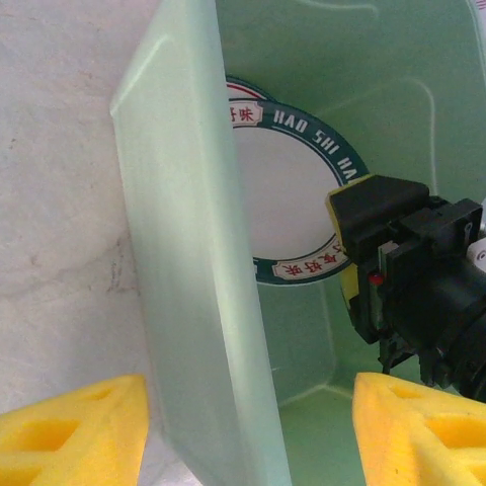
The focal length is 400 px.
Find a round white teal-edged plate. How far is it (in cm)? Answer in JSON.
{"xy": [292, 213], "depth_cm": 31.6}
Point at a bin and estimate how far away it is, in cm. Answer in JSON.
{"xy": [256, 394], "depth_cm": 15.4}
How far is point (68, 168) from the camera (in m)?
0.301
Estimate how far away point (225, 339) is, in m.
0.155
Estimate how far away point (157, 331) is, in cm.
28.1
